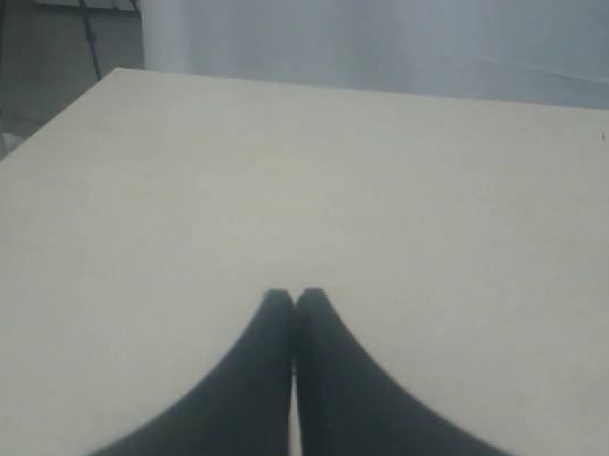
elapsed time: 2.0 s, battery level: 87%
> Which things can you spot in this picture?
A pale table, dark gripper fingers, a light backdrop
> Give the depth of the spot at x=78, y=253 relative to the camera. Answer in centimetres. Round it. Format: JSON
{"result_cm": 41}
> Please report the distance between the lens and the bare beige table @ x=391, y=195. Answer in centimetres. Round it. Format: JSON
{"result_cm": 48}
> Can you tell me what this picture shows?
A robot gripper's two dark fingers point out over an empty, pale tabletop with a light grey-blue backdrop behind it.
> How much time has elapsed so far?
The elapsed time is 2.0 seconds.
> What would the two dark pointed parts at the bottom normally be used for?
Gripping and picking up objects
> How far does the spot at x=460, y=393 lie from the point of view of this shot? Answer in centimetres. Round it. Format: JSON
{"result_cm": 32}
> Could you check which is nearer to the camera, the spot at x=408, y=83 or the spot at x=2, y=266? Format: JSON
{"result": "spot at x=2, y=266"}
